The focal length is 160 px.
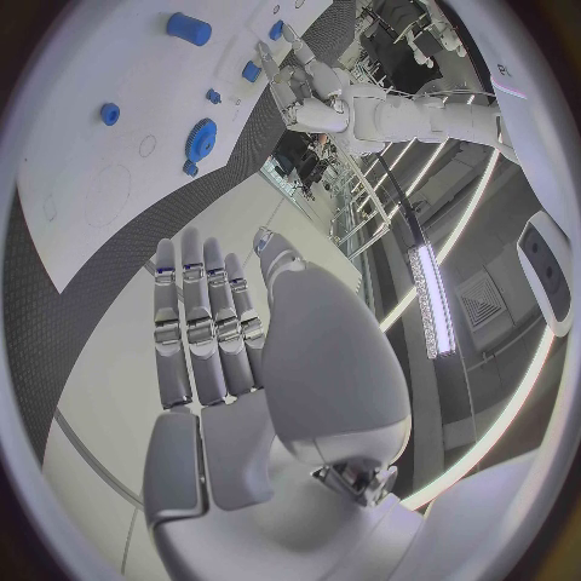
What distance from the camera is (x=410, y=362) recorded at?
1.946 metres

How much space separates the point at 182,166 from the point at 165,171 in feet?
0.114

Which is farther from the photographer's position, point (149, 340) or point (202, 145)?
point (149, 340)

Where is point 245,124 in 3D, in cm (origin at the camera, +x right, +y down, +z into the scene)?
(-8.6, -28.4, 27.6)

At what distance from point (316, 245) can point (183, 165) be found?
47.90 inches

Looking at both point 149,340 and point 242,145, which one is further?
point 149,340

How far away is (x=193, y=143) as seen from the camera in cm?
16.5

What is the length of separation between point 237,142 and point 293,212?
1.017 m

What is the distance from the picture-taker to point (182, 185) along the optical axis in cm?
21.7

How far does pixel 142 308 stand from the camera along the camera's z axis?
755 mm

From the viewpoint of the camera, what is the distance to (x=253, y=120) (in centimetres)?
29.6

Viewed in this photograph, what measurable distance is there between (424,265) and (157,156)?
31.63 inches

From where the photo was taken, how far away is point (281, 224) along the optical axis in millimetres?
1252

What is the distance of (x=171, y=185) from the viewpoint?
0.191 metres

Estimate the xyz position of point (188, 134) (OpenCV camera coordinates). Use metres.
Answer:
(-0.129, -0.164, 0.157)

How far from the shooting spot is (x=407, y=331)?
6.876 ft

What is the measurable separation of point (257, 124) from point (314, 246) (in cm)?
104.0

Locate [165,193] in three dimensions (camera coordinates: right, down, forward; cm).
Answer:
(-17.7, -11.4, 18.6)

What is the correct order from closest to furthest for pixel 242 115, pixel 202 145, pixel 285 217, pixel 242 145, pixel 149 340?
pixel 202 145
pixel 242 115
pixel 242 145
pixel 149 340
pixel 285 217

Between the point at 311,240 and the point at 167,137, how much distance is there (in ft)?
4.105

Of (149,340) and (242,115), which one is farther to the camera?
(149,340)

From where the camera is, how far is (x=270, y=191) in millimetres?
1264

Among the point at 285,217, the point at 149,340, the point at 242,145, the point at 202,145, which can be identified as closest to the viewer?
the point at 202,145
